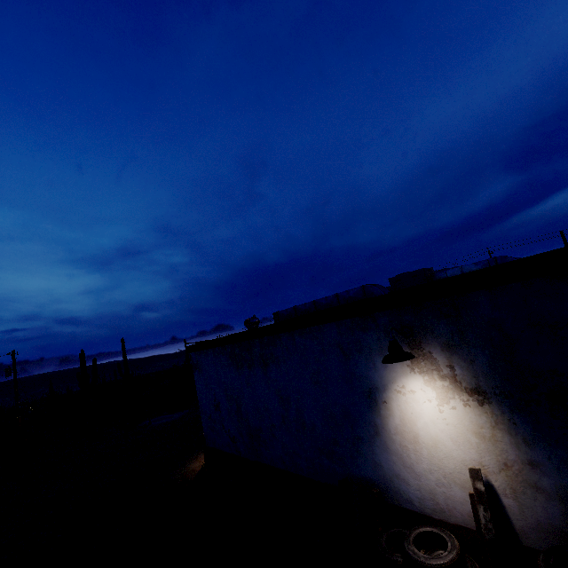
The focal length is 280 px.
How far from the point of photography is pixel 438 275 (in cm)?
1040

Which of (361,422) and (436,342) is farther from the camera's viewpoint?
(361,422)

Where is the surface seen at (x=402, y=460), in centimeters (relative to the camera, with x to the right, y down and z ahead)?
(192, 286, 461)

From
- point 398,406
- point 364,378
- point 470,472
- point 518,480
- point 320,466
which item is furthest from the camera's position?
point 320,466

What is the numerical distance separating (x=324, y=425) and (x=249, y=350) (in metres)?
2.69

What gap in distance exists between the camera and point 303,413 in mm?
6207

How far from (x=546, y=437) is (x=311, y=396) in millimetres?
3682

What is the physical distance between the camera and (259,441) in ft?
24.4

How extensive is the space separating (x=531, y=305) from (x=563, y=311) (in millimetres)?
273

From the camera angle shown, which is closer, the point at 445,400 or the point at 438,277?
the point at 445,400

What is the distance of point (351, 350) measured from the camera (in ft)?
17.1

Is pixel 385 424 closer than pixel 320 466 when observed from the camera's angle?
Yes

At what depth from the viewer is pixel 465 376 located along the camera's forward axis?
388cm

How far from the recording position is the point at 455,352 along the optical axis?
3951 millimetres

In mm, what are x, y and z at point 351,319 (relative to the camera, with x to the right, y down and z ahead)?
(1232, 652, 5152)

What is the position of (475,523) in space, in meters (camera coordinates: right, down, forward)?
(2.55, 3.19, 3.79)

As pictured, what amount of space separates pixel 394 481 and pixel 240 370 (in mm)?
4503

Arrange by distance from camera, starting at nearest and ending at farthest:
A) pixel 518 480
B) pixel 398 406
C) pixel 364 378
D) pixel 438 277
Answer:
pixel 518 480, pixel 398 406, pixel 364 378, pixel 438 277

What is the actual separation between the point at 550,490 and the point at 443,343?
6.27 ft

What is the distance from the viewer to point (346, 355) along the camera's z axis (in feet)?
17.3

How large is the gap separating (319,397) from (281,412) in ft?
4.50

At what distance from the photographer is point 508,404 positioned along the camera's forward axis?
11.6ft

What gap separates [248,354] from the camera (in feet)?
24.9
